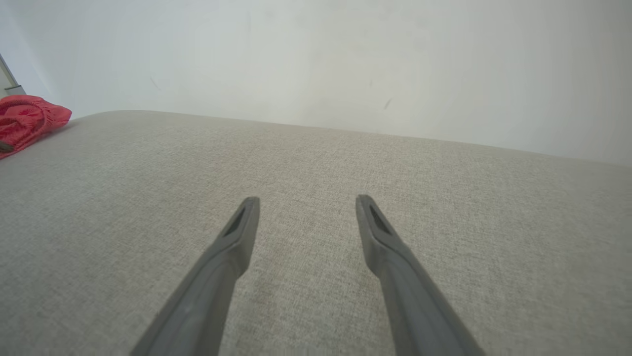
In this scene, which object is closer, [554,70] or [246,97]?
[554,70]

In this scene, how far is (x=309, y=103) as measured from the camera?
47.2 cm

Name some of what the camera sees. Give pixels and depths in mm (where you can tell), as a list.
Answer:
- garment (27, 119)
- pale wall (316, 59): 425 mm

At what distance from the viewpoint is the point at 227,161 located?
8.90 inches

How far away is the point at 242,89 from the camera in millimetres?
510

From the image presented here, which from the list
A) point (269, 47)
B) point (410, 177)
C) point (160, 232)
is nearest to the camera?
point (160, 232)

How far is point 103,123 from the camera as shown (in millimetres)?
358

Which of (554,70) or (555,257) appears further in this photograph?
(554,70)

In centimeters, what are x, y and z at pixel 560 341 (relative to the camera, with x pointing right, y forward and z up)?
(10.1, 9.3, -6.0)

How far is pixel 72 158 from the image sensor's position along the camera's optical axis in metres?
0.253

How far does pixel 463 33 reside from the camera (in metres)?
0.333

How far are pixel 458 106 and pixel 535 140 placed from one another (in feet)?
0.423

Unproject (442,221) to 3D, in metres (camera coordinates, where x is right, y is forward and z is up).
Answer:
(0.080, 0.152, -0.016)

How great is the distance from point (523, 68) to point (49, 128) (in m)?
0.688

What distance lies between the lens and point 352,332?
0.101 m

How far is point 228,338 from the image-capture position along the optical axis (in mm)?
102

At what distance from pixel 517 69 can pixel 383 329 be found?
41.8 centimetres

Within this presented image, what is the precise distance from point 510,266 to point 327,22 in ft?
1.388
